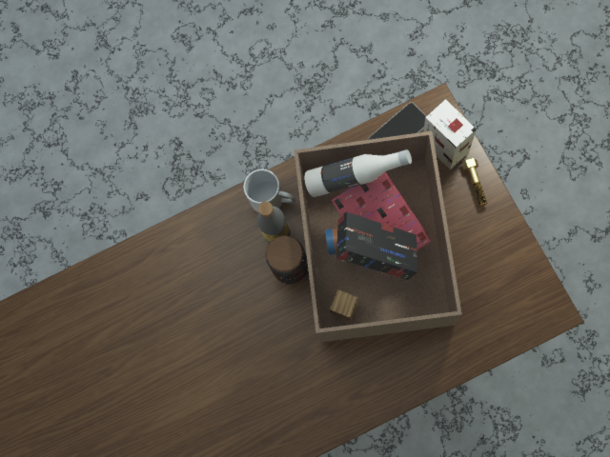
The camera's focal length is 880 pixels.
- the bottle near (352, 172) depth (from camera): 1.85 meters.
- real distance the spot at pixel (468, 167) to the block near (344, 305): 0.43 meters.
- the spot at pixel (423, 223) depth value: 2.01 meters.
